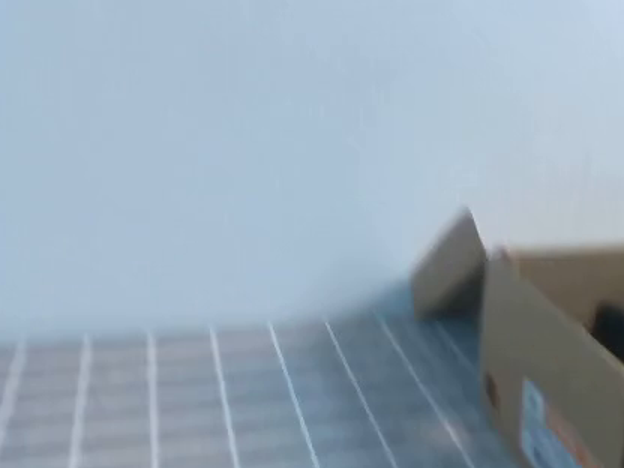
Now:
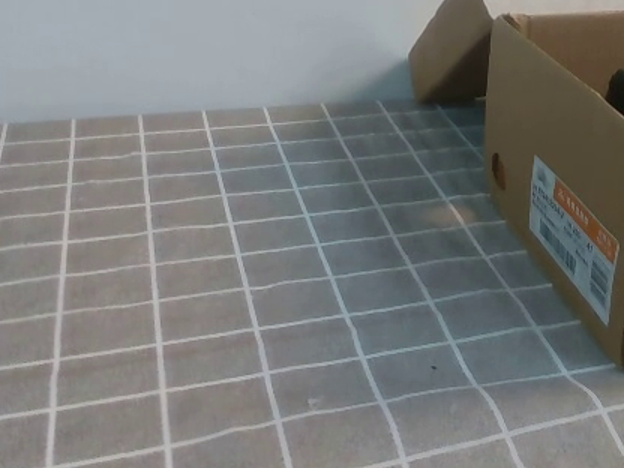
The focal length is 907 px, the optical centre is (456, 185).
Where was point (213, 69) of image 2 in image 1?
[224, 287]
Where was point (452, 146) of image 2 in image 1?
[448, 362]
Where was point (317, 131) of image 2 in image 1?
[319, 347]
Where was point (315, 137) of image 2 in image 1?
[317, 353]
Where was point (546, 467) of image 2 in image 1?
out of view
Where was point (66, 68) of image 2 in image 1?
[86, 286]
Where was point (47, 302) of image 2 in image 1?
out of view
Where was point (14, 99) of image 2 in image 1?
[33, 316]
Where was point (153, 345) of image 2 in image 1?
out of view
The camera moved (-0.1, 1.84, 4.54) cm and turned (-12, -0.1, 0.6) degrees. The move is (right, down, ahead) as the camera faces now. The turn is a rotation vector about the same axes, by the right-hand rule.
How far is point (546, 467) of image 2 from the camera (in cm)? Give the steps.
Match in image 1: out of view, so can't triangulate
Depth by eye ≈ 39.9 cm
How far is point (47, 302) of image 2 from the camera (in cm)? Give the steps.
Match in image 1: out of view, so can't triangulate
Depth by eye ≈ 49.8 cm
